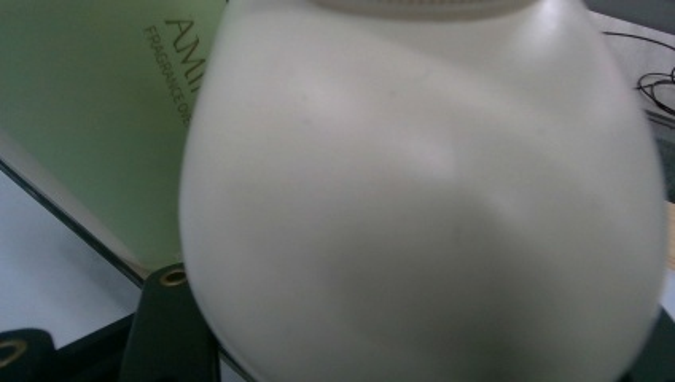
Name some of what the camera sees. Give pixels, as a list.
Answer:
- rounded cream plastic pump bottle (422, 198)

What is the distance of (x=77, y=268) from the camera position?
0.221 metres

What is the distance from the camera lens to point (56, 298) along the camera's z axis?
8.25 inches

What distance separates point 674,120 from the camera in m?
1.382

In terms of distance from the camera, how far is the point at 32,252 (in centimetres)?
22.6

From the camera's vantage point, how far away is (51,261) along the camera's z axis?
0.223 meters

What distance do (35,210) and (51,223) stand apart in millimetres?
19

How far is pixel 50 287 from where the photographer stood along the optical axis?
21.3 centimetres

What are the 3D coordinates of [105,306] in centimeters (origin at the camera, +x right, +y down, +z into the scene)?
(-13.9, 6.9, 20.7)

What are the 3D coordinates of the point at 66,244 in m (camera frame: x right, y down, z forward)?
(-0.181, 0.035, 0.230)

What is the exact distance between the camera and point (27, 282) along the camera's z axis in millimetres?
215

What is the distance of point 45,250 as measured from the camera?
0.746 feet
